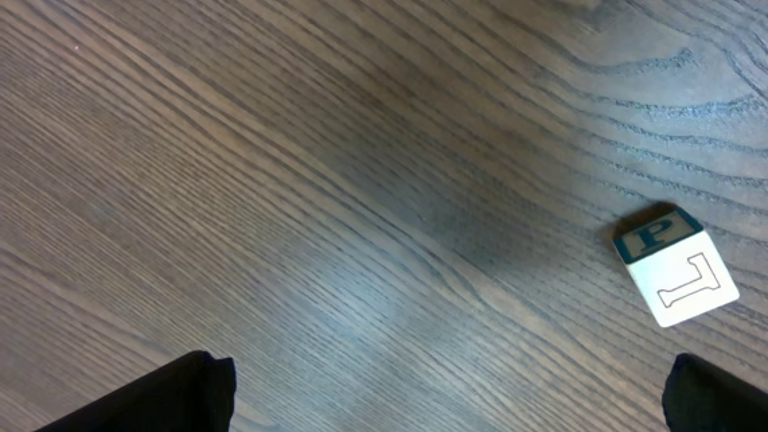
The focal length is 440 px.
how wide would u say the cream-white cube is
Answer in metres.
About 0.029m across.
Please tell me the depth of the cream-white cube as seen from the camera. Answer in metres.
Depth: 0.156m.
